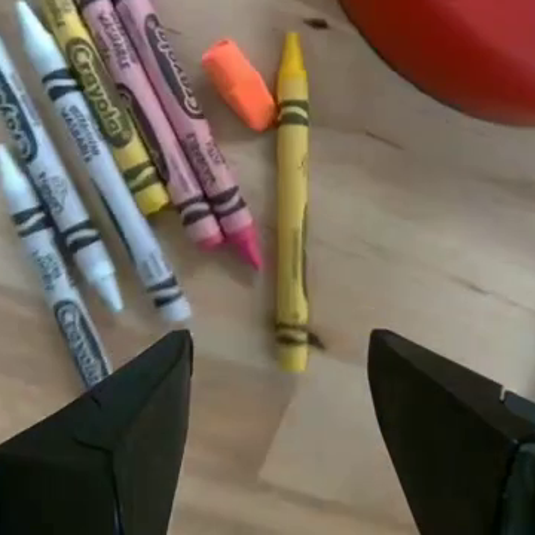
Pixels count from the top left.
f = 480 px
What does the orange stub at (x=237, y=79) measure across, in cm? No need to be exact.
1 centimetre
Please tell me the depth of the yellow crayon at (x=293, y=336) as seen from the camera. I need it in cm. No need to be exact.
14 centimetres
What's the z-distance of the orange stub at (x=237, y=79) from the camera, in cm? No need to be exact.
12 centimetres
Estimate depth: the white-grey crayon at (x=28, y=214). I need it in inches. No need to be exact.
5 inches
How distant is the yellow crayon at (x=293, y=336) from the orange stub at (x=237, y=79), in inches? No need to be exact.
3 inches
